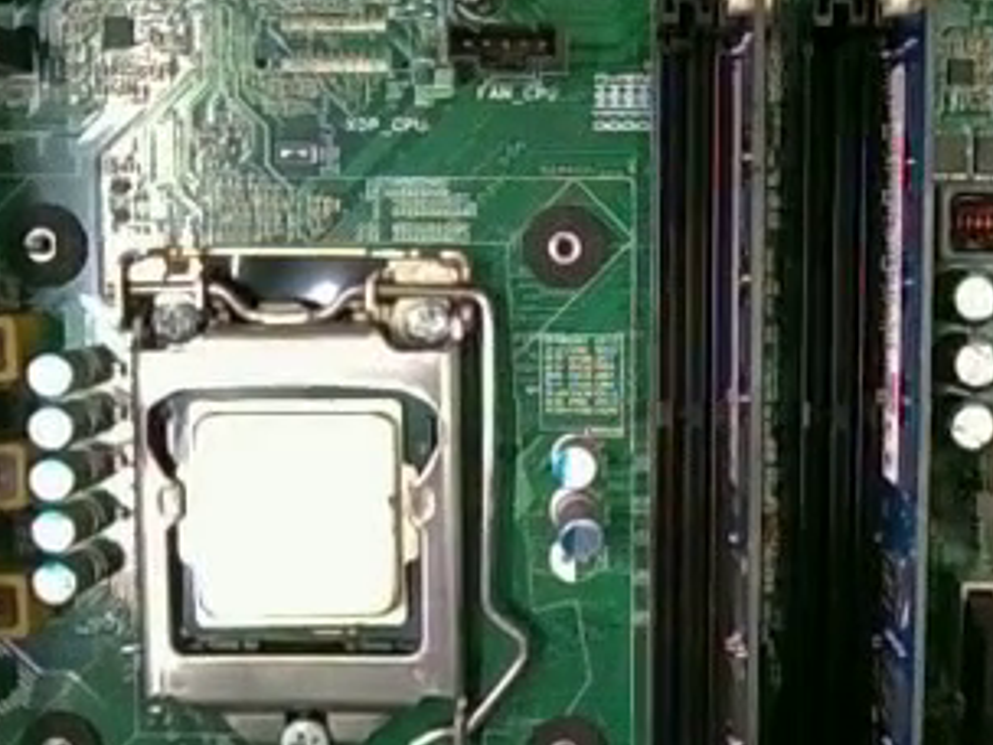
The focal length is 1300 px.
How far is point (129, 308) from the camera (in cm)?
18.4
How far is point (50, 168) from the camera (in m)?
0.186
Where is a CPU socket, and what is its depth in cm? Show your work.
Position in the image: (308, 485)
Endpoints: (305, 253), (316, 713)
Span in pixels = sqrt((316 - 305)^2 + (713 - 253)^2) = 460 px
Physical span ≈ 6.7 cm
Distance = focal length * physical span / span in pixels = 1300 * 6.7 / 460 = 18.9 cm
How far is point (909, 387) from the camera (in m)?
0.167
